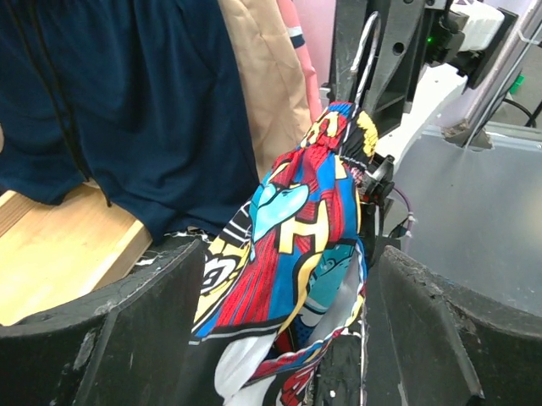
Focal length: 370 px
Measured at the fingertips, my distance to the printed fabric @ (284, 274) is 4 centimetres.
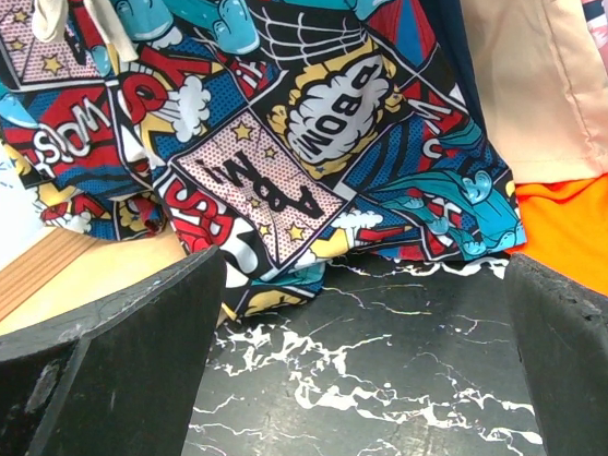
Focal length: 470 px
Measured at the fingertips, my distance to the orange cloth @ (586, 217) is 35 centimetres.
